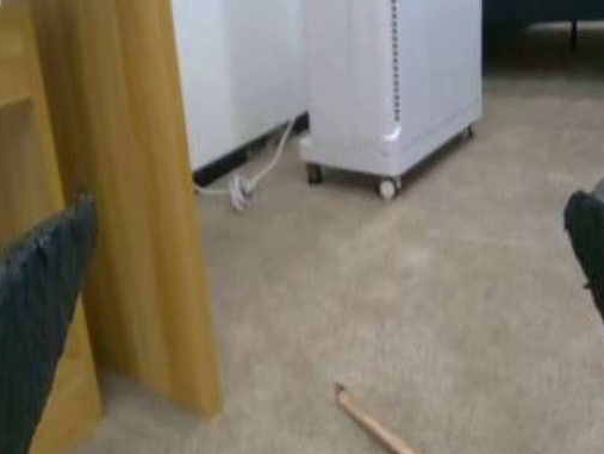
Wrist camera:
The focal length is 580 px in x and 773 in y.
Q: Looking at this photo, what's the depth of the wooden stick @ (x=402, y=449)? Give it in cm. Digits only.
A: 75.8
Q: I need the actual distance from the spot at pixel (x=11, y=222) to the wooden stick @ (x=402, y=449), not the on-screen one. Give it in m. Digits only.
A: 0.623
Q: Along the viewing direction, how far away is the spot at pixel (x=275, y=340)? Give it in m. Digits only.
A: 1.029
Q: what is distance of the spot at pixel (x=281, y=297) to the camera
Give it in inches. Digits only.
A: 45.2
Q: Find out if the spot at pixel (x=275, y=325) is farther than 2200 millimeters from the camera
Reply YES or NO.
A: NO
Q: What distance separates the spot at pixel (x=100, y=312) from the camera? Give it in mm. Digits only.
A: 970
